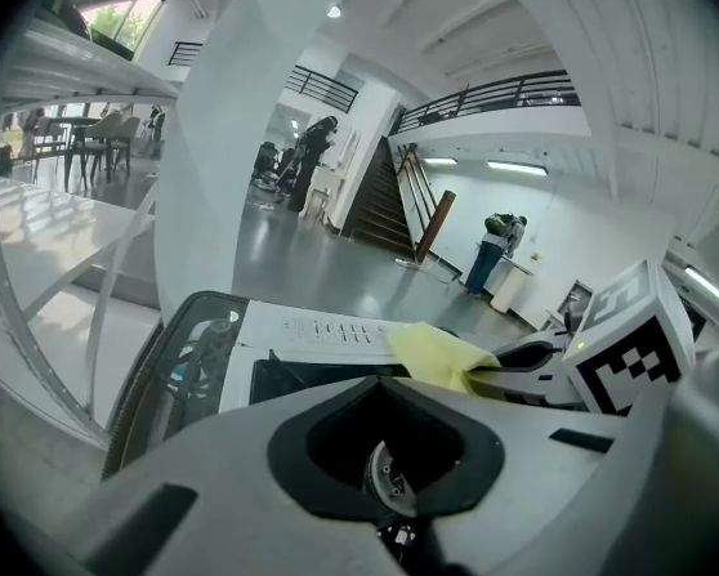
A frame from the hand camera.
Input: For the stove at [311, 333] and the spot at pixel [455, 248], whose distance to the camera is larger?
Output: The spot at pixel [455, 248]
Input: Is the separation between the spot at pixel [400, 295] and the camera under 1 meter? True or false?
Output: False
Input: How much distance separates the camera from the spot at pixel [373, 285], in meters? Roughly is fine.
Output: 1.87 meters
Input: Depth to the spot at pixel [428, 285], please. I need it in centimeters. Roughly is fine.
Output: 242 centimeters
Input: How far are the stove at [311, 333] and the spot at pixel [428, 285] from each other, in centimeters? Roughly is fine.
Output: 241 centimeters
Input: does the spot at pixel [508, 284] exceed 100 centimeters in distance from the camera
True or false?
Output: True
